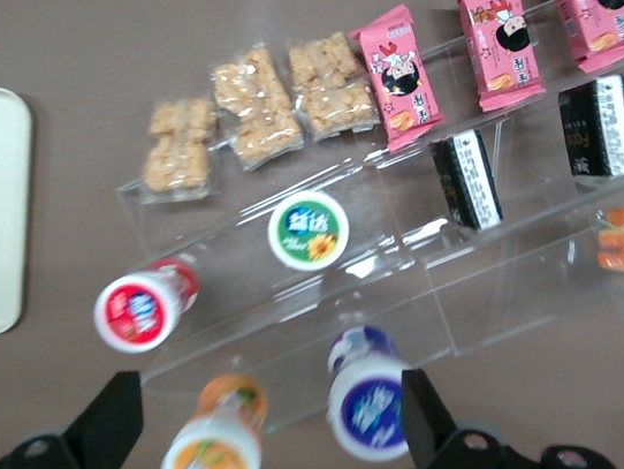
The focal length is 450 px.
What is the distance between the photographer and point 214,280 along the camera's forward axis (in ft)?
1.58

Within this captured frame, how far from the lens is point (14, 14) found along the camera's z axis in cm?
45.4

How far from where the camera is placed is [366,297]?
48.5 centimetres

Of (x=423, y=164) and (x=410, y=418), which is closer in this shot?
(x=410, y=418)

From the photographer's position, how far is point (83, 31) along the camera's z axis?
0.46 m

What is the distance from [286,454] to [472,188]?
1.185ft

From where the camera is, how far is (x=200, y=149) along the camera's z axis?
16.54 inches

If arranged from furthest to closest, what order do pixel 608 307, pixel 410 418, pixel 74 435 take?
pixel 608 307 > pixel 410 418 > pixel 74 435

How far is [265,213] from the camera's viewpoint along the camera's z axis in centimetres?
47.4

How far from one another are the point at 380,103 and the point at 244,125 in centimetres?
13.1

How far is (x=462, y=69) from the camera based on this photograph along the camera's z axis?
461mm

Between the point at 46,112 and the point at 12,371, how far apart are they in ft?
0.96

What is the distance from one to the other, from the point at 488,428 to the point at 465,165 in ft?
1.07

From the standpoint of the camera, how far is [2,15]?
454 mm

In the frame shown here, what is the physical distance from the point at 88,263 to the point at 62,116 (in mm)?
160

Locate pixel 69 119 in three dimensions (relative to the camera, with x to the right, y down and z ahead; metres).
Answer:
(-0.261, -0.124, 0.465)

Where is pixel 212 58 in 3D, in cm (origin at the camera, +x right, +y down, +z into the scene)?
(-10.5, -18.6, 45.9)

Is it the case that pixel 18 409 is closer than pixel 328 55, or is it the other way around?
pixel 328 55

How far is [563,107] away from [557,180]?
0.13 metres

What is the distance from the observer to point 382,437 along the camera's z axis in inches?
10.07

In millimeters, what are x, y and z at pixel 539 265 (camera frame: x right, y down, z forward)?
(242, 33, 475)

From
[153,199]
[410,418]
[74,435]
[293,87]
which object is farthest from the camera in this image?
[293,87]

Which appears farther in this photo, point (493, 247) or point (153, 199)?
point (493, 247)
